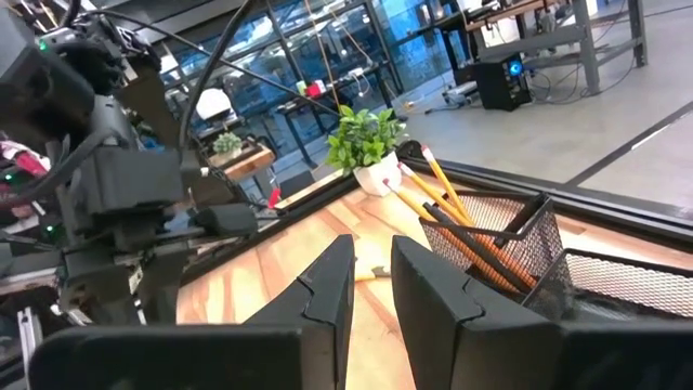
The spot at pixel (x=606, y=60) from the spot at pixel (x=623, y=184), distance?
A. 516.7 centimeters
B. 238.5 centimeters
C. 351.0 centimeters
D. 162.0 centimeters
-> D. 162.0 centimeters
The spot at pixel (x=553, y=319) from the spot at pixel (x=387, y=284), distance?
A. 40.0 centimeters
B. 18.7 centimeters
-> B. 18.7 centimeters
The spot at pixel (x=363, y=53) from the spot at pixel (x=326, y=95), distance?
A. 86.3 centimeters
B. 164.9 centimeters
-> A. 86.3 centimeters
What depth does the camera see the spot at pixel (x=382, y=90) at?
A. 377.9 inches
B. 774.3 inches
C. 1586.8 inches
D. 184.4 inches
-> D. 184.4 inches
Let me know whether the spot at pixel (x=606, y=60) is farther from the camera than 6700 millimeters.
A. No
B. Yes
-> A. No
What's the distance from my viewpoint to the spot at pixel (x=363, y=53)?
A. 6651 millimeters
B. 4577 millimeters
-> B. 4577 millimeters
